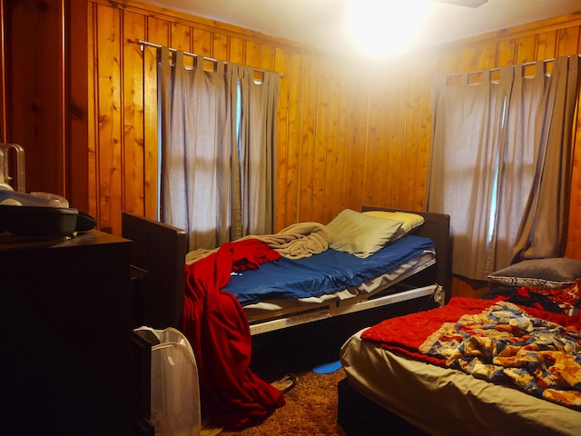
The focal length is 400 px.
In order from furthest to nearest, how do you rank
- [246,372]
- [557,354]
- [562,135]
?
[562,135], [246,372], [557,354]

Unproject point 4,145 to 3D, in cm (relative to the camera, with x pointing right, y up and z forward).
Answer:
(-81, 20, 113)

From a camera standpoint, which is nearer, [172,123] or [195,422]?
[195,422]

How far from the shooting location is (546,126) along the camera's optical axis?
280 cm

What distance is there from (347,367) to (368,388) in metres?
0.15

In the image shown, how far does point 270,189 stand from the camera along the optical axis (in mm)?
3412

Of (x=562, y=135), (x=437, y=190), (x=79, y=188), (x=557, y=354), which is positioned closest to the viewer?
(x=79, y=188)

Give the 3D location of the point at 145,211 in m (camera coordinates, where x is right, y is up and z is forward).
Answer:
(-1.07, 0.05, 2.93)

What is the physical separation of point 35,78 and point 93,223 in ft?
1.37

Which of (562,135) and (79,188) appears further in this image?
(562,135)

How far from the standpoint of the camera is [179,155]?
296 cm

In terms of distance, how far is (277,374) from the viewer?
238 cm

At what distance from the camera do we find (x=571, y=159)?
276 centimetres

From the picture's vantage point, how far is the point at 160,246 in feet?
6.28

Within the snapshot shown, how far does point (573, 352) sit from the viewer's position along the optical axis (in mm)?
1510

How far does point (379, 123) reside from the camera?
12.8 feet

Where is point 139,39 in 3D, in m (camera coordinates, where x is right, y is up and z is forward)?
(-1.06, 1.25, 2.79)

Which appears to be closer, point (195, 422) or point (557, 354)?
point (557, 354)

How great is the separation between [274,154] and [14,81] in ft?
7.96

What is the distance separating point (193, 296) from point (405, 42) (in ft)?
9.01

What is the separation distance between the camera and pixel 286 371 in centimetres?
243

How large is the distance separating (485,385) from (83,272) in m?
1.30

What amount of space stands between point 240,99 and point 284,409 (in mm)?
2311
